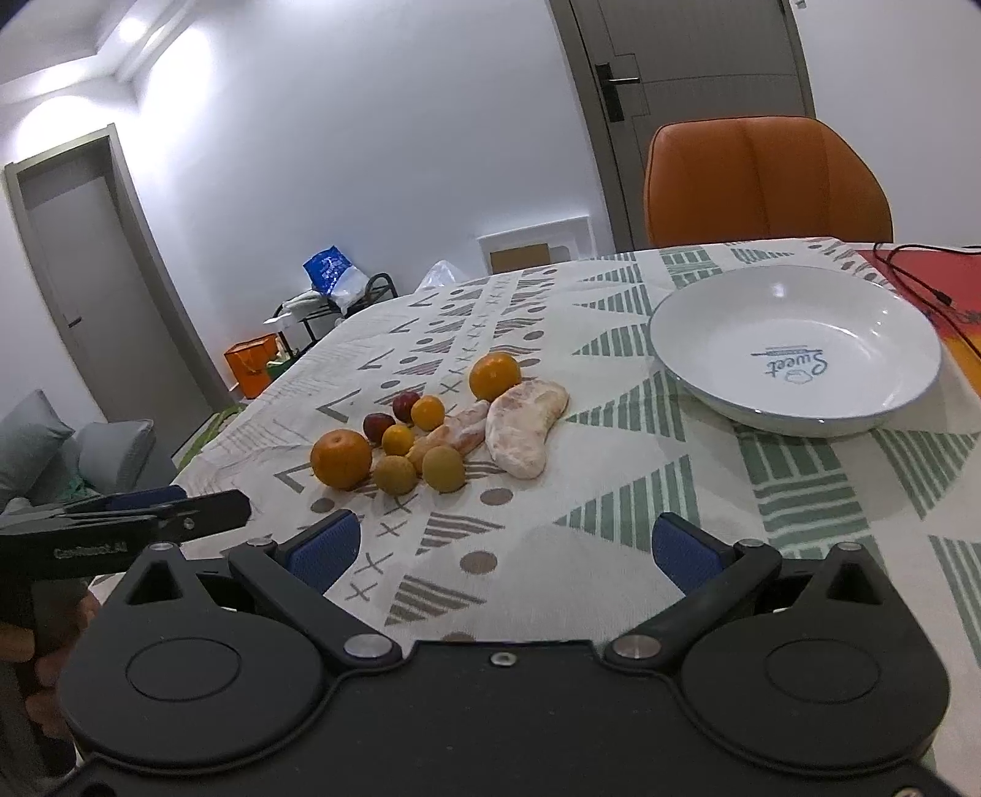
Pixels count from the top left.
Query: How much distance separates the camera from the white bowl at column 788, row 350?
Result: The depth is 0.274m.
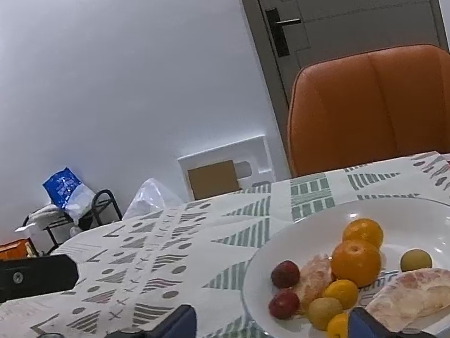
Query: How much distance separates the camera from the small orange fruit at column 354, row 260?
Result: The depth is 0.291m.
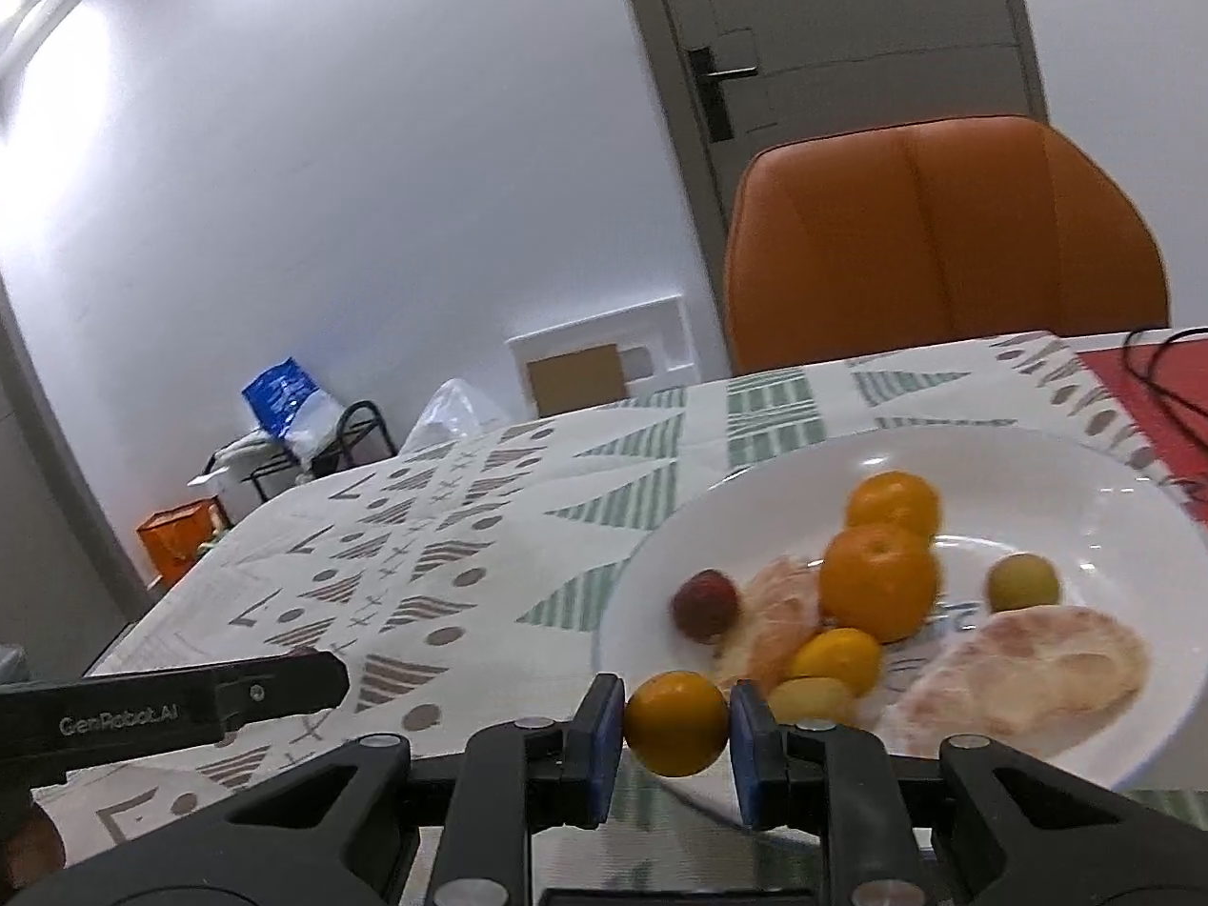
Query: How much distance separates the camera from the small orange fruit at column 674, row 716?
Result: The depth is 0.121m.
